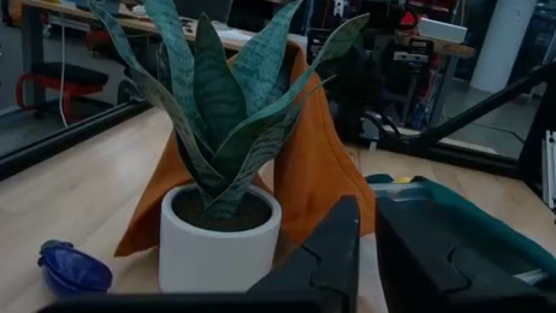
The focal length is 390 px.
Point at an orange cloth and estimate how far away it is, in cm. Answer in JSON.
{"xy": [318, 176], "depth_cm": 39.1}
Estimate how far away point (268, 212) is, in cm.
33.6
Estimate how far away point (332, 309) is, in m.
0.043
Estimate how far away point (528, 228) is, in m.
0.575
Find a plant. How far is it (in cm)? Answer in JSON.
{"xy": [229, 106], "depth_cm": 28.1}
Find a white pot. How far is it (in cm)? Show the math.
Location: (213, 261)
Edge pixels: (160, 238), (276, 238)
Apparent size = 276 - 160 = 116 px
True size ≈ 8.9 cm
Distance = focal length · true size / apparent size = 390 · 8.9 / 116 = 29.9 cm
